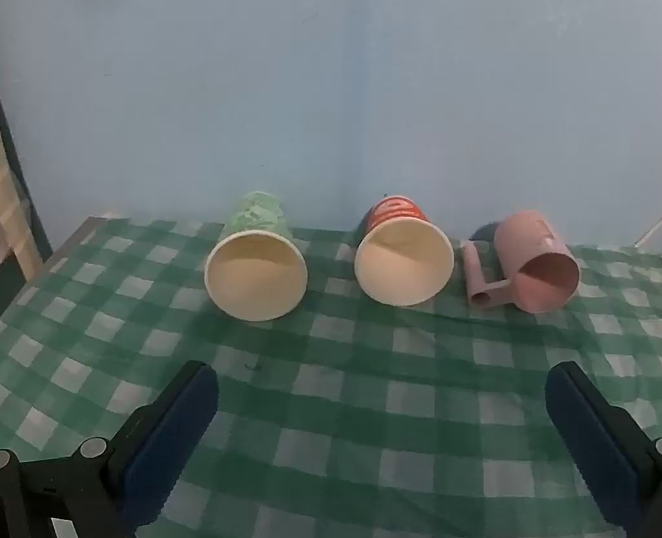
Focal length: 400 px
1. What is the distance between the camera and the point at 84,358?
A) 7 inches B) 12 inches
B) 12 inches
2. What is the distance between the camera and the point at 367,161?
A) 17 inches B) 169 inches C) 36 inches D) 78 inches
A) 17 inches
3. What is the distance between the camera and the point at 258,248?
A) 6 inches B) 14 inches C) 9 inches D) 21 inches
B) 14 inches
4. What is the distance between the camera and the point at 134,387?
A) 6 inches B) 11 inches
B) 11 inches
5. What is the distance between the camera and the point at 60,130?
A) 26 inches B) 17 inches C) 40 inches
B) 17 inches
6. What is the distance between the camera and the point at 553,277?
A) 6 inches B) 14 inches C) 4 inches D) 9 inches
B) 14 inches
